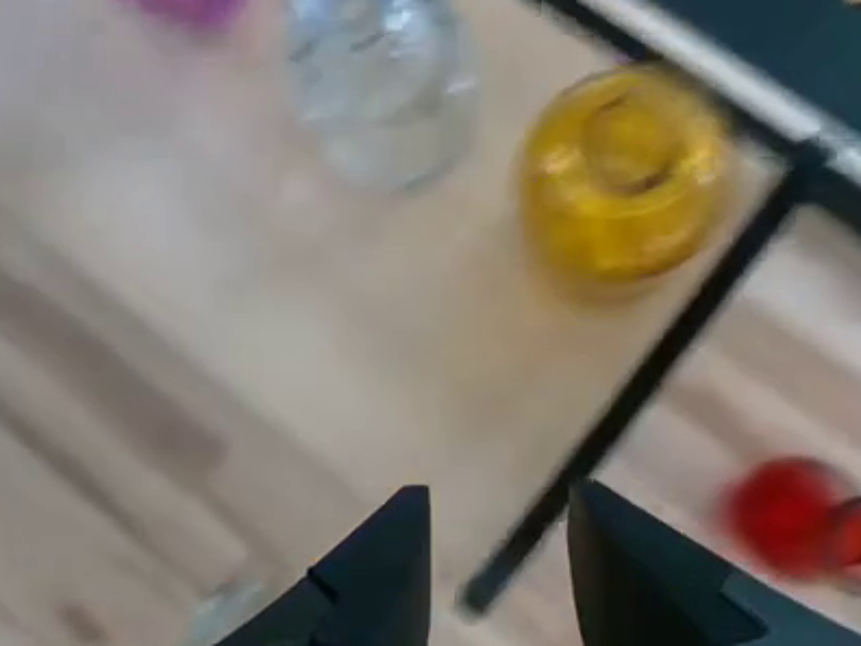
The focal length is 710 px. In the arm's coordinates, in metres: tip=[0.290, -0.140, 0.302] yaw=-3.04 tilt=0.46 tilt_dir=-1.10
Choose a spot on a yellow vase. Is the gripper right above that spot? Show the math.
Yellow vase: at (622, 170)
Going straight down, the gripper lands at: (537, 469)
Offset right in the picture ≈ 0.027 m
Offset up in the picture ≈ 0.089 m
Picture right, in the arm's axes = (cos(yaw), sin(yaw)) = (cos(-3.04), sin(-3.04)) = (-0.995, -0.101)
Picture up, in the arm's axes = (-sin(yaw), cos(yaw)) = (0.101, -0.995)
Move = offset right × picture right + offset up × picture up = 0.027 × (-0.995, -0.101) + 0.089 × (0.101, -0.995) = (-0.018, -0.091) m
Target = tip + move = (0.290, -0.140) + (-0.018, -0.091) = (0.272, -0.231) m
Length of the move = √((-0.018)² + (-0.091)²) = 0.093 m
Lined up (within 0.02 m)? 0.093 ≥ 0.02, so no
